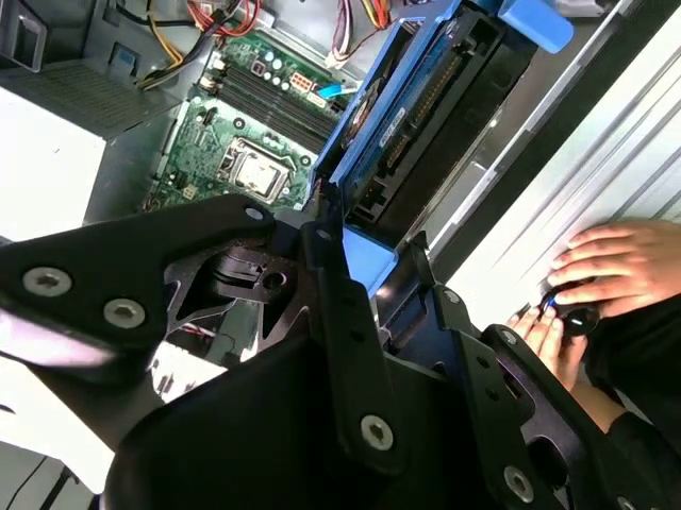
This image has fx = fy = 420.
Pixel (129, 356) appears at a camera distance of 6 centimeters.
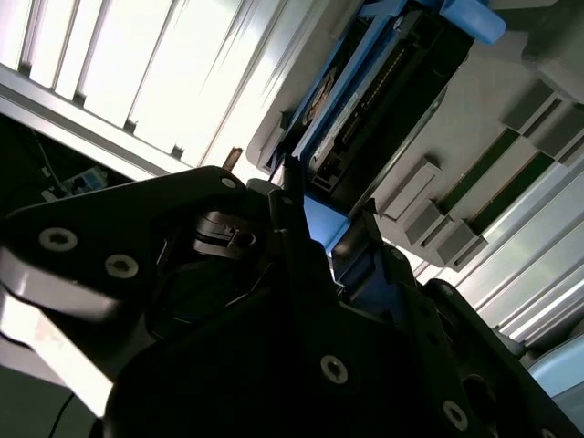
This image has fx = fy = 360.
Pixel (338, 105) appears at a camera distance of 13 centimeters.
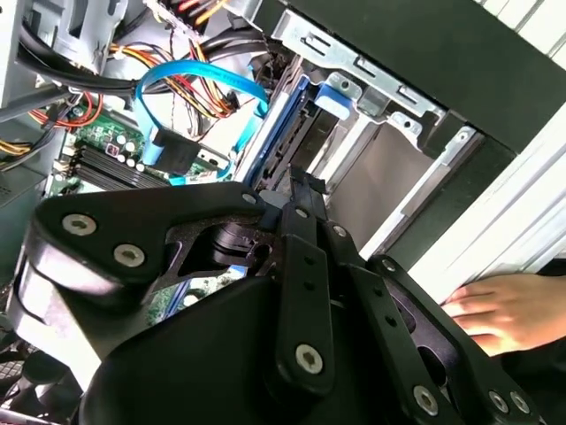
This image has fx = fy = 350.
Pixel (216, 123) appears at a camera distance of 32 centimeters.
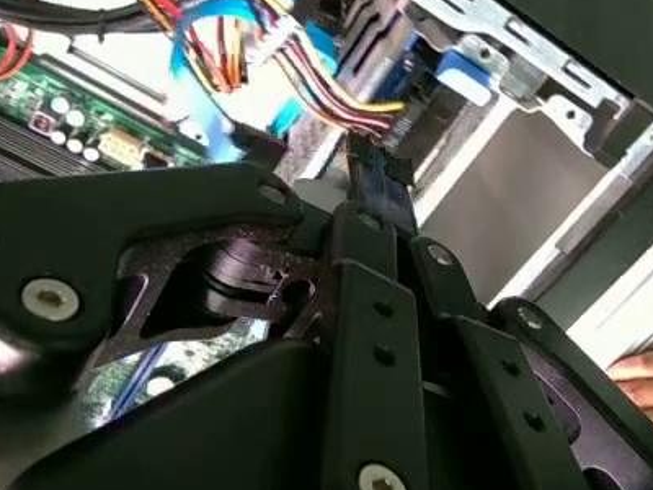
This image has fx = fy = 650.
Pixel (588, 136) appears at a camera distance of 20 centimeters.
